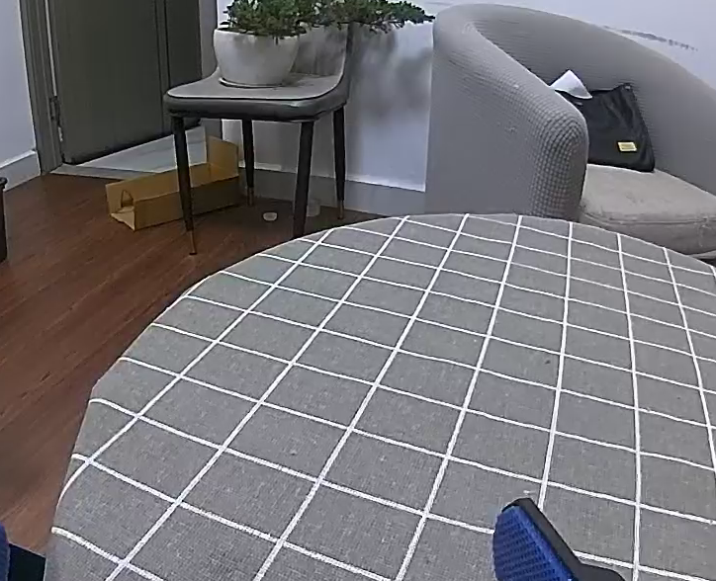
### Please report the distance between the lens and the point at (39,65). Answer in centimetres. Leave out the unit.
205.2

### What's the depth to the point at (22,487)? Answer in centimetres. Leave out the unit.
80.9

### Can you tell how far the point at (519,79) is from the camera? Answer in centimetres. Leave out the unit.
93.7

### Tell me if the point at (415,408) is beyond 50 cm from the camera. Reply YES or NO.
NO.

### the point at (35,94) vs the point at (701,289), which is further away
point at (35,94)

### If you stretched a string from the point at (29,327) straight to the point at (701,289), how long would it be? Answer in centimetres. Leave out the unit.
128.4

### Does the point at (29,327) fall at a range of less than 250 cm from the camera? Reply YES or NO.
YES.

